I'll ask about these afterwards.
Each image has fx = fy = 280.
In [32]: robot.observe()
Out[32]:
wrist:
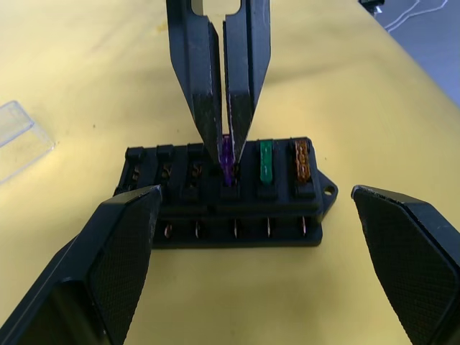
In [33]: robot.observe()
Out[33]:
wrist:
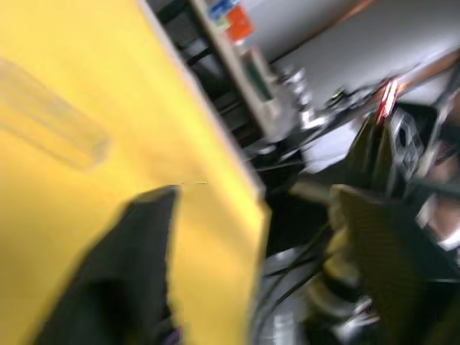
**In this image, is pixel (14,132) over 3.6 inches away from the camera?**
Yes.

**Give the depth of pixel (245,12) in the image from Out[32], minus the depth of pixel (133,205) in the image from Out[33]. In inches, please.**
0.8

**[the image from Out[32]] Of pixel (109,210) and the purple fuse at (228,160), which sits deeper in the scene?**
purple fuse at (228,160)

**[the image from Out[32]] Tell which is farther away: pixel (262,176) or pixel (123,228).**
pixel (262,176)

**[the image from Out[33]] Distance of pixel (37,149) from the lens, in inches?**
7.9

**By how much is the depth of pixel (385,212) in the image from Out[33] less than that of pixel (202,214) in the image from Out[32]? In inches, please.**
2.2

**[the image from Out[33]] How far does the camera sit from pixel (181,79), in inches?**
21.4

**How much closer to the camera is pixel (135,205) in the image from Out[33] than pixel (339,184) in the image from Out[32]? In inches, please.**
2.7

